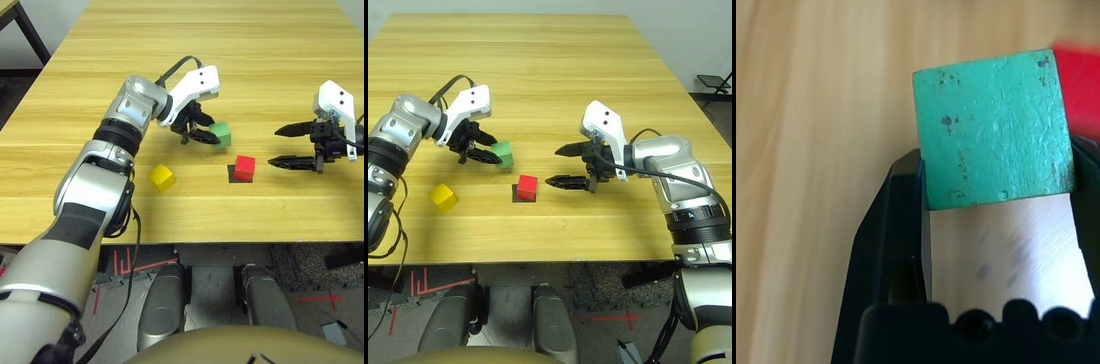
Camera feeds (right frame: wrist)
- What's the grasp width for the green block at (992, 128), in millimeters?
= 42
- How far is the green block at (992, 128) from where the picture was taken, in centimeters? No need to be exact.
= 12
